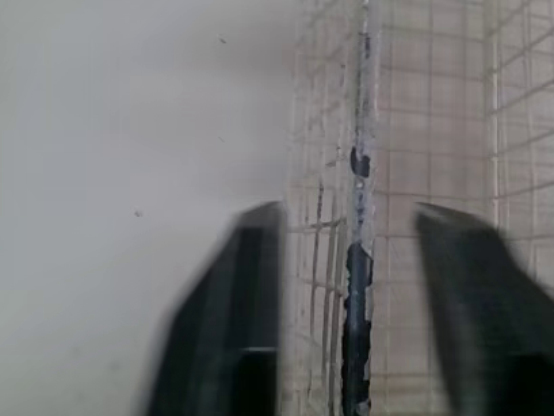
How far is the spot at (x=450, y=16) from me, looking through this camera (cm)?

About 19.5 cm.

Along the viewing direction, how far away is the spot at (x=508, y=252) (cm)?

About 7.9 cm.

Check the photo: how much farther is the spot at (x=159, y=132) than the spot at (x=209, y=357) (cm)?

About 10.4 cm.

